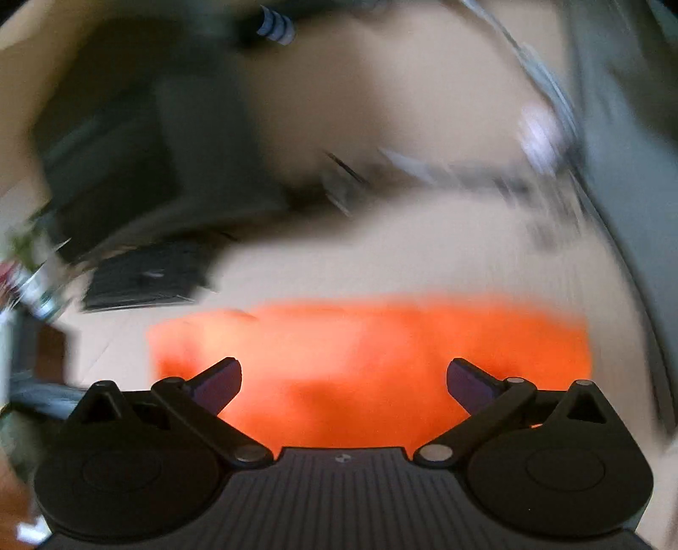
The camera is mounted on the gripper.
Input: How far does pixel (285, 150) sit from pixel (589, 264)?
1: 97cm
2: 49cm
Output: 2
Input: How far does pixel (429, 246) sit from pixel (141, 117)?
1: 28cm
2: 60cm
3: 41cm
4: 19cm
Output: 3
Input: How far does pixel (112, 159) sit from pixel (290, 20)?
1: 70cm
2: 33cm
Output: 2
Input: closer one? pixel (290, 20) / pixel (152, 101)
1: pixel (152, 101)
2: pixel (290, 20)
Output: 1
